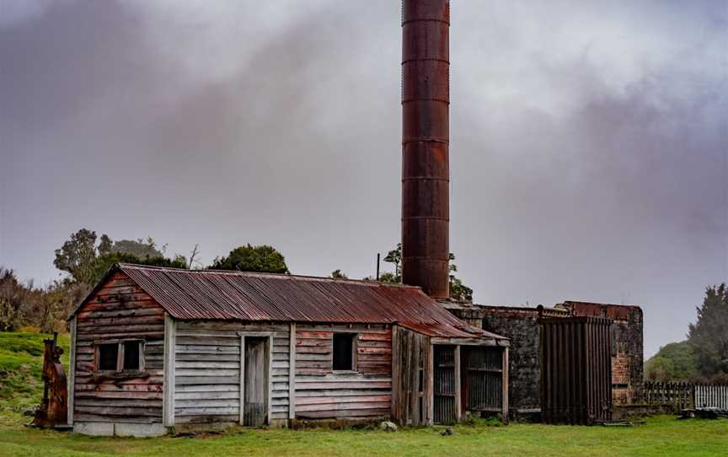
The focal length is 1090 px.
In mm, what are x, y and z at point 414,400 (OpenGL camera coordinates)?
(1347, -4630, -29266)

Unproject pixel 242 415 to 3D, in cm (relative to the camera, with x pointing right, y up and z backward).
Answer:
(-294, -451, -2631)

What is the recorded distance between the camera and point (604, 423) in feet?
102

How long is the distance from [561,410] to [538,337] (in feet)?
7.78

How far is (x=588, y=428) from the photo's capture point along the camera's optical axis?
98.2ft

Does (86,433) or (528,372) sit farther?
(528,372)

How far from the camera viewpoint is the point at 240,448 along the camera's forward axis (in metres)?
22.5

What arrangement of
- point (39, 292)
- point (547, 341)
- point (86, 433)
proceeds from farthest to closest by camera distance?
1. point (39, 292)
2. point (547, 341)
3. point (86, 433)

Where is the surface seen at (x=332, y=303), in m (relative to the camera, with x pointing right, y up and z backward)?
(-0.87, -2.07, -29.86)

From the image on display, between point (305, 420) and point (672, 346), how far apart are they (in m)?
45.7

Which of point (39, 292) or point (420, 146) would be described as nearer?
point (420, 146)

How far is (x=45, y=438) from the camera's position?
2536cm

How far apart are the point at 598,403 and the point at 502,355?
3131mm

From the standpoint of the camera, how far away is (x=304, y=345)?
27.9 meters

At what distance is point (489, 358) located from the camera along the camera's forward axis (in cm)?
3183

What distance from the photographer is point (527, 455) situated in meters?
22.0

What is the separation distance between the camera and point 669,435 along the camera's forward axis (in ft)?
90.5

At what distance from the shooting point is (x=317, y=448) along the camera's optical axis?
22.5 m

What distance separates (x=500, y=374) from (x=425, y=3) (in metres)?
14.7

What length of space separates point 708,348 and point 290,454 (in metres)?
45.5

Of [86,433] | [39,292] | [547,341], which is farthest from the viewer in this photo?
[39,292]

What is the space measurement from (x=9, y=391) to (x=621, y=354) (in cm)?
2150

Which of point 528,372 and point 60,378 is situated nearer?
point 60,378
